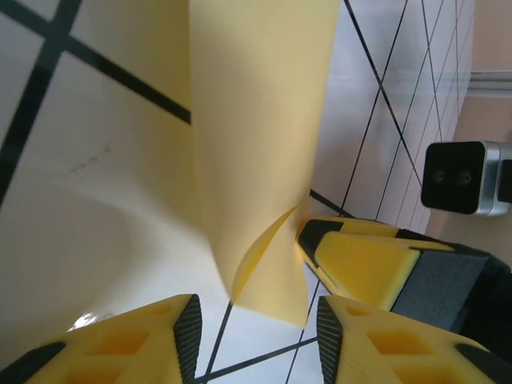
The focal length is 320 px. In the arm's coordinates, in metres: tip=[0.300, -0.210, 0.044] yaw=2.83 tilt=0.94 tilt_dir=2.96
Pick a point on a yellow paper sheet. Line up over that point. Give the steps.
Yellow paper sheet: pixel (260, 54)
Where the gripper would land: (178, 268)
Error right in the picture ~ 0.046 m
Error up in the picture ~ 0.073 m
Picture right, in the arm's axes = (cos(yaw), sin(yaw)) = (cos(2.83), sin(2.83)) = (-0.952, 0.307)
Picture up, in the arm's axes = (-sin(yaw), cos(yaw)) = (-0.307, -0.952)
Move = error right * picture right + error up * picture up = 0.046 * (-0.952, 0.307) + 0.073 * (-0.307, -0.952) = (-0.066, -0.055) m
Goal = tip + move = (0.300, -0.210) + (-0.066, -0.055) = (0.234, -0.265) m
Distance to move = sqrt((-0.066)**2 + (-0.055)**2) = 0.086 m
Already lined up (within 0.02 m)? 0.086 >= 0.02, so no
